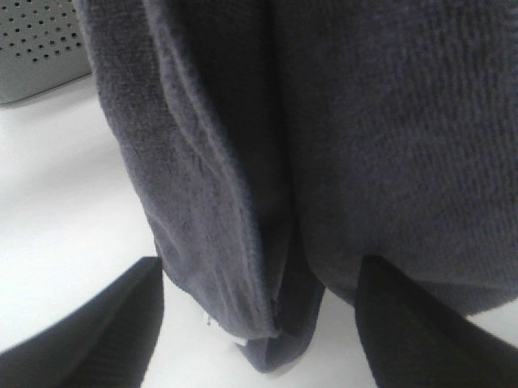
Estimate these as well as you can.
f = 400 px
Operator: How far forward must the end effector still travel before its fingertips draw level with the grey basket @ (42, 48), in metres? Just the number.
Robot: 0.254
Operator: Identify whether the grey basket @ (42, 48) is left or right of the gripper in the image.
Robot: left
